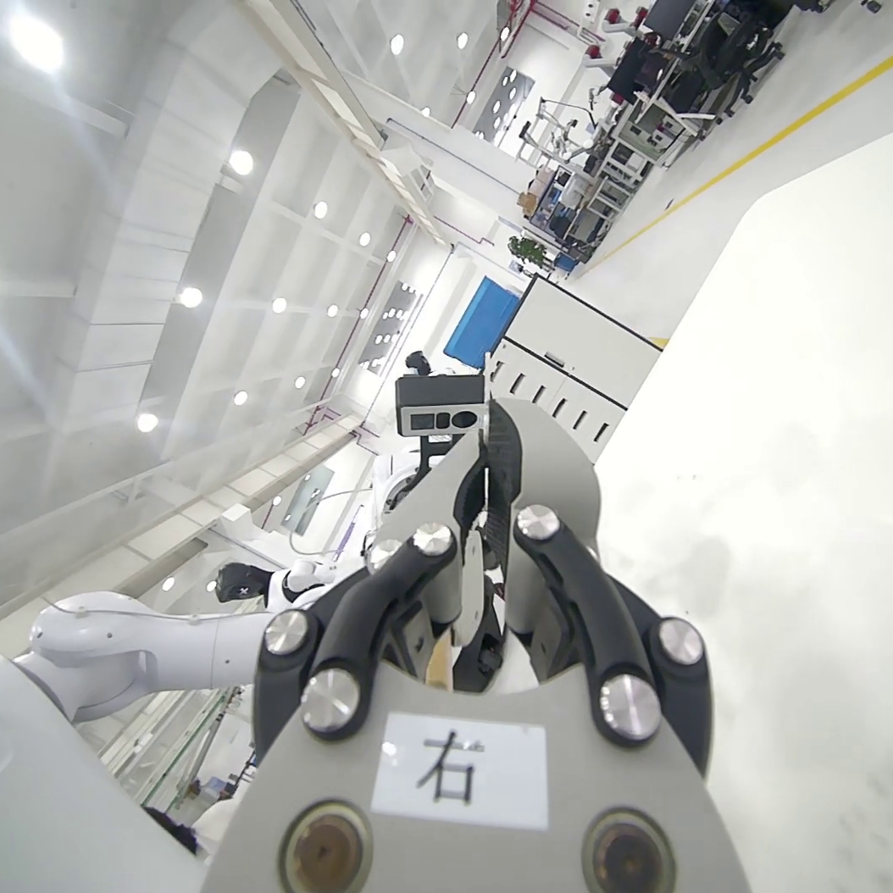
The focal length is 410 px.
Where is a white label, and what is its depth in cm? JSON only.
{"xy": [442, 768], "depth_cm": 5.6}
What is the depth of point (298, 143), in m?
3.956
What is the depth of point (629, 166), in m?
5.336
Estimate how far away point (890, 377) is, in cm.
22.5
